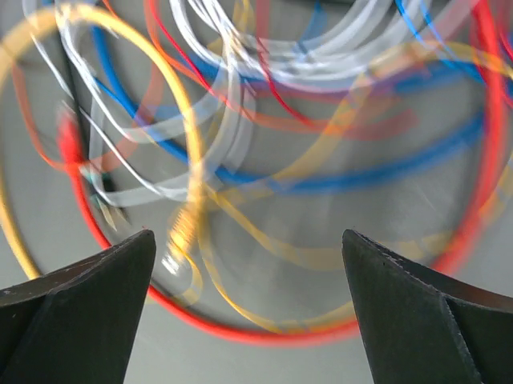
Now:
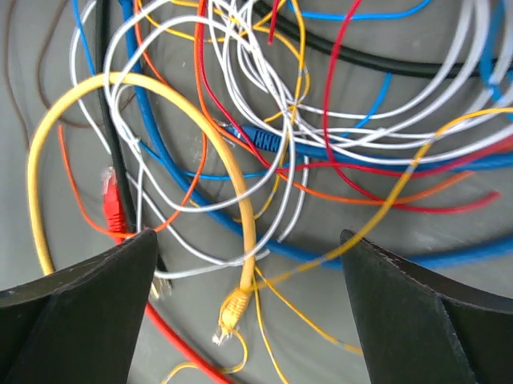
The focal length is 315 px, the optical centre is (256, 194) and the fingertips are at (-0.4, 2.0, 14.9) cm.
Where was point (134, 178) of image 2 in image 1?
[87, 113]
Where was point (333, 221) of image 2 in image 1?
[275, 147]
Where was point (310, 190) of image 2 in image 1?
[253, 117]
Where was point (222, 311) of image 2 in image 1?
[171, 233]
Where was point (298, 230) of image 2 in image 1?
[244, 157]
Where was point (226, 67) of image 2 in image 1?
[174, 0]
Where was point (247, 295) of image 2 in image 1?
[198, 220]
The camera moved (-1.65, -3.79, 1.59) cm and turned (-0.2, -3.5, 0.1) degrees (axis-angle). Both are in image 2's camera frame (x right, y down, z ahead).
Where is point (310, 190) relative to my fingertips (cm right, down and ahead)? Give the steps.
Same point in image 1: (253, 117)
Lens distortion: small
Corrected for the turn = (253, 117) rotated by (0.2, 3.5, -0.1) degrees = (272, 116)
Parallax in y = 116 - 190 = -74 px
Pixels from centre = 116 - 194 = -78 px
Depth = (focal length * move down - pixels from centre * move ahead) / parallax = (315 * (-3.79) - (-78) * 1.59) / (-74) = (-1193.85 - (-124.02)) / (-74) = -1069.83 / (-74) = 14.5 cm
Right of the camera = (x - centre x) * depth / focal length = (310 - 256) * 14.5 / 315 = 2.5 cm
Down from the camera = (y - centre y) * depth / focal length = (190 - 194) * 14.5 / 315 = -0.2 cm
From the fingertips = (right, down, depth) - fingertips = (2.5, -0.2, 14.5) - (-0.4, 2.0, 14.9) = (2.9, -2.2, -0.4) cm
Would closing now pinch that exact spot? maybe
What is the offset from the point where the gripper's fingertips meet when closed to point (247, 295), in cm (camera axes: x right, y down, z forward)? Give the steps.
Same point in image 1: (198, 220)
Lens distortion: small
Corrected for the turn = (198, 220) rotated by (0.2, 3.5, -0.1) degrees = (218, 219)
Parallax in y = 219 - 295 = -76 px
Pixels from centre = 219 - 194 = 25 px
Depth = (focal length * move down - pixels from centre * move ahead) / parallax = (315 * (-3.79) - 25 * 1.59) / (-76) = (-1193.85 - 39.75) / (-76) = -1233.6 / (-76) = 16.2 cm
Right of the camera = (x - centre x) * depth / focal length = (247 - 256) * 16.2 / 315 = -0.5 cm
Down from the camera = (y - centre y) * depth / focal length = (295 - 194) * 16.2 / 315 = 5.2 cm
From the fingertips = (right, down, depth) - fingertips = (-0.5, 5.2, 16.2) - (-0.4, 2.0, 14.9) = (-0.1, 3.2, 1.3) cm
Would closing now pinch that exact spot? no
